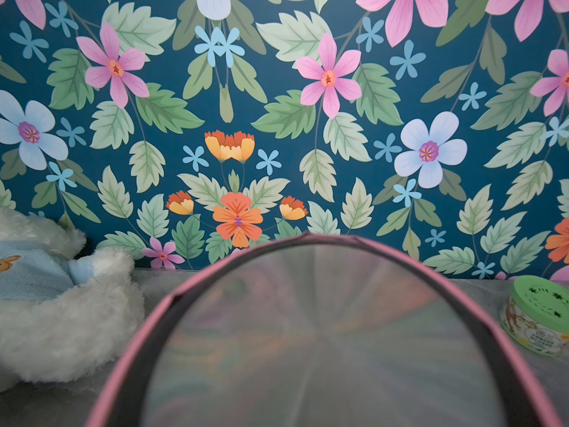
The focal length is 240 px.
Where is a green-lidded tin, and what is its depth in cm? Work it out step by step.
Position in the image: (545, 316)
Edges: (529, 348), (560, 286)
Size in pixels = √((560 − 529)² + (348 − 286)²) = 69 px
True size ≈ 7.9 cm
Depth = focal length × true size / size in pixels = 240 × 7.9 / 69 = 27.5 cm
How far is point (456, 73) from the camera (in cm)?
25.4
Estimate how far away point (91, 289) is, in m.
0.197
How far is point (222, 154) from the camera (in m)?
0.301
